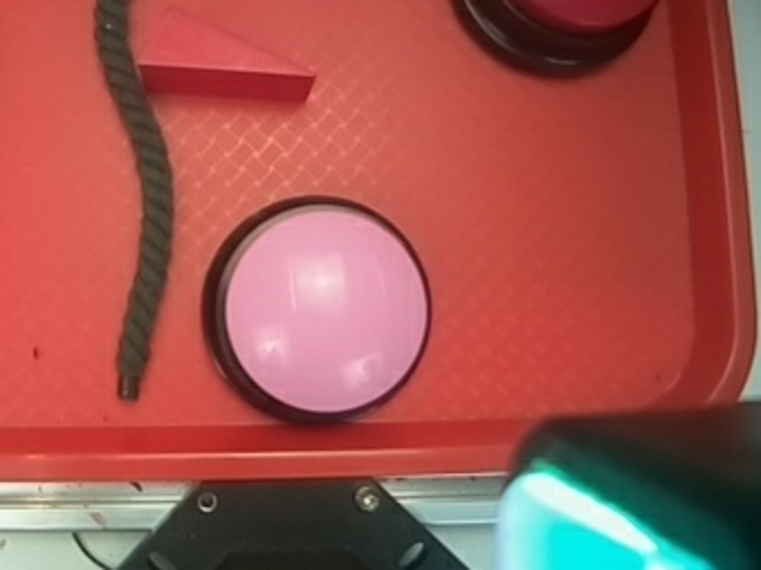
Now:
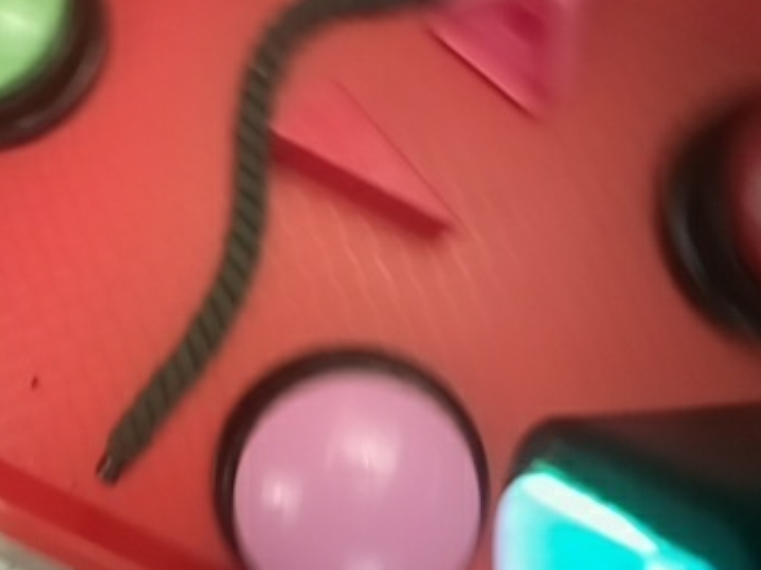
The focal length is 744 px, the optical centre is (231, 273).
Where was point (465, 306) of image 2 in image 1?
[345, 141]
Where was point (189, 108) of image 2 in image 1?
[62, 82]
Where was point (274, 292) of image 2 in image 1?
[195, 195]
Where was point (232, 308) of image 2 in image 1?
[169, 220]
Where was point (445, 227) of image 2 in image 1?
[303, 88]
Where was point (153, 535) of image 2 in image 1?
[186, 426]
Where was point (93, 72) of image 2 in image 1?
out of view
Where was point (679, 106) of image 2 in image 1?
out of view
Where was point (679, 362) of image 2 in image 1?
[521, 114]
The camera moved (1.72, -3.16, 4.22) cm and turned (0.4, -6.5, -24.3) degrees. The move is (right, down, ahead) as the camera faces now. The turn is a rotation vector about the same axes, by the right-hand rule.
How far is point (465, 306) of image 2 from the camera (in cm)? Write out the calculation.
Match in image 1: (345, 141)
Lens distortion: small
With the camera's turn undone = (345, 141) rotated by (-0.4, 6.5, 24.3) degrees = (476, 221)
Parallax in y = 221 - 306 = -85 px
Pixels from centre = 221 - 273 = -52 px
Depth = (focal length × move down - pixels from centre × move ahead) / parallax = (744 × (-3.16) - (-52) × 4.22) / (-85) = (-2351.04 - (-219.44)) / (-85) = -2131.6 / (-85) = 25.1 cm
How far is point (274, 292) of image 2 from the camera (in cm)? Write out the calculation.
Match in image 1: (195, 195)
Lens distortion: small
With the camera's turn undone = (195, 195) rotated by (-0.4, 6.5, 24.3) degrees = (311, 210)
Parallax in y = 210 - 292 = -82 px
Pixels from centre = 210 - 273 = -63 px
Depth = (focal length × move down - pixels from centre × move ahead) / parallax = (744 × (-3.16) - (-63) × 4.22) / (-82) = (-2351.04 - (-265.86)) / (-82) = -2085.18 / (-82) = 25.4 cm
